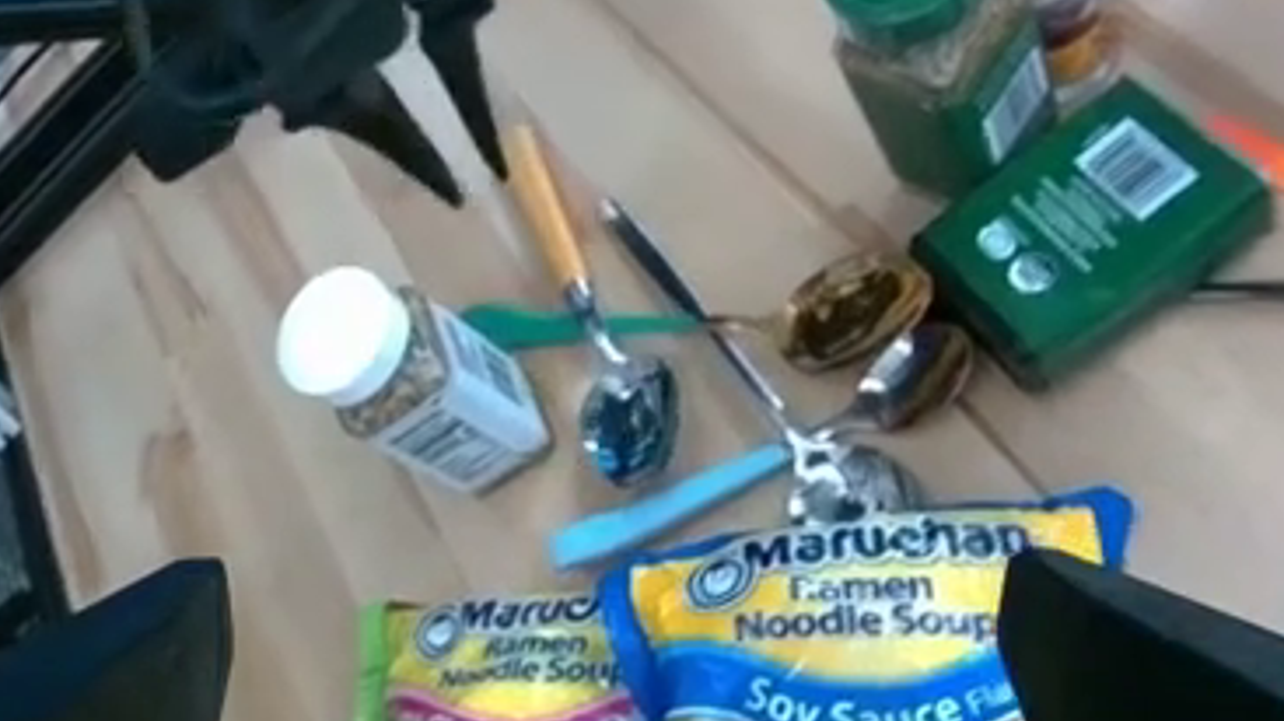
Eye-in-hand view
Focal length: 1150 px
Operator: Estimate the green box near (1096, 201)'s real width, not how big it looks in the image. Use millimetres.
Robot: around 82 millimetres
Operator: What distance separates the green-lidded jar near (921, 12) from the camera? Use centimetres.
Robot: around 29.4 centimetres
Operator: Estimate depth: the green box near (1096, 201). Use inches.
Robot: around 12.9 inches
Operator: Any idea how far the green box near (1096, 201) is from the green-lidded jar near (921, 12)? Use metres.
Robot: around 0.082 metres
